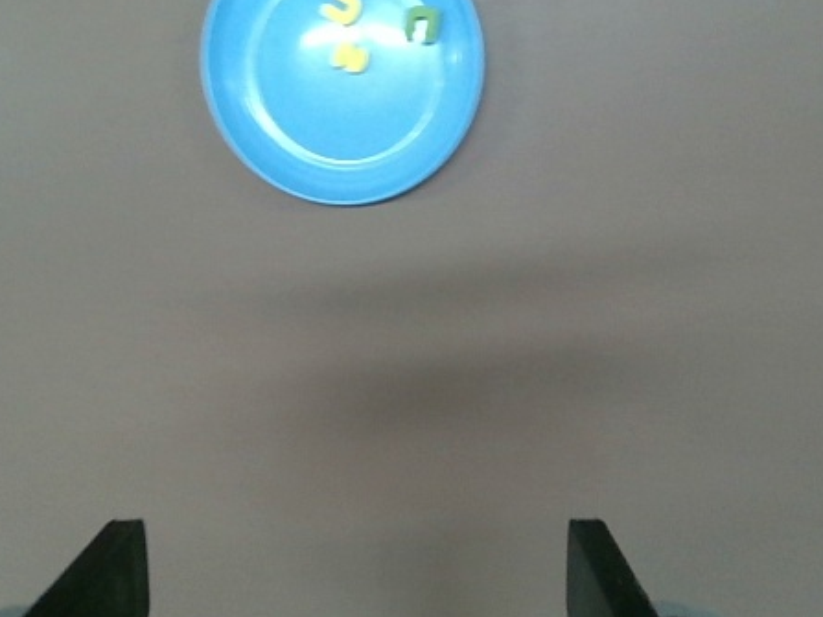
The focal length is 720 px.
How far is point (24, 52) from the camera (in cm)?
53.7
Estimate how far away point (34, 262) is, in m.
0.573
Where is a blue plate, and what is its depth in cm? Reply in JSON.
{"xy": [301, 139], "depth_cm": 52.7}
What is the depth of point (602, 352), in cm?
55.0
